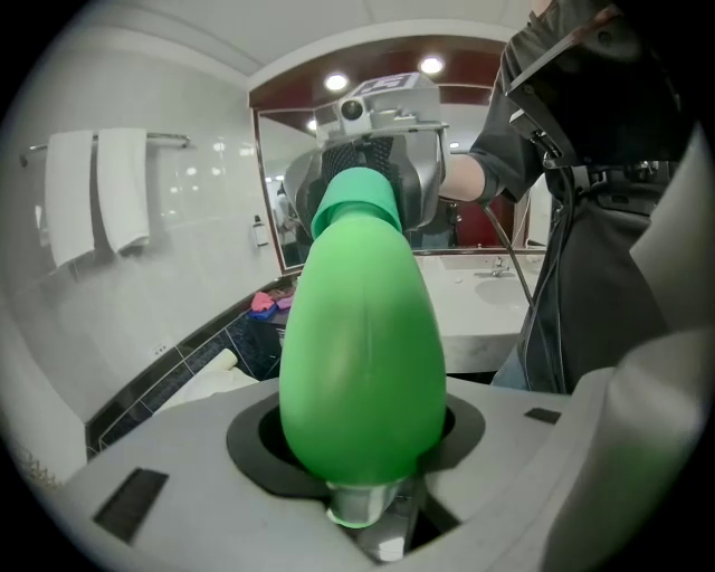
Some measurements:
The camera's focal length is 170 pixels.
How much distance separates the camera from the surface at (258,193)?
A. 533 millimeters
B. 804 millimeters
B. 804 millimeters

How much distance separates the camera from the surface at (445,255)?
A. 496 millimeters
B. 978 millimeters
B. 978 millimeters

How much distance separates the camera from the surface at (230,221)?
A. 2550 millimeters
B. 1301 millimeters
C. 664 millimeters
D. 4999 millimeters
C. 664 millimeters

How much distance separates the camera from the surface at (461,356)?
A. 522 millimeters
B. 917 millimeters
A. 522 millimeters

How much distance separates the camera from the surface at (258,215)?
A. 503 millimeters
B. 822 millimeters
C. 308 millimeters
B. 822 millimeters

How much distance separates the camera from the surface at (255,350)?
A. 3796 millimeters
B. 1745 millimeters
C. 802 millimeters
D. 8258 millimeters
C. 802 millimeters

